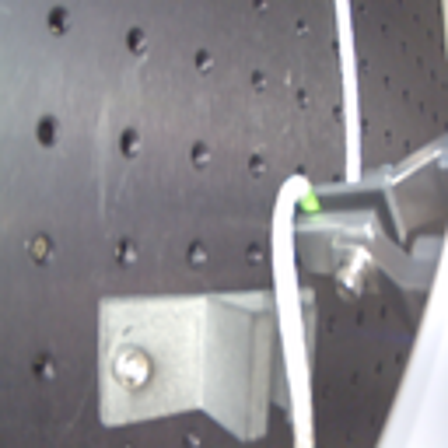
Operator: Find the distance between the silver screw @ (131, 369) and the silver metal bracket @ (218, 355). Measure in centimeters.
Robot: Measured point to point, the silver screw @ (131, 369) and the silver metal bracket @ (218, 355) are 2.7 cm apart.
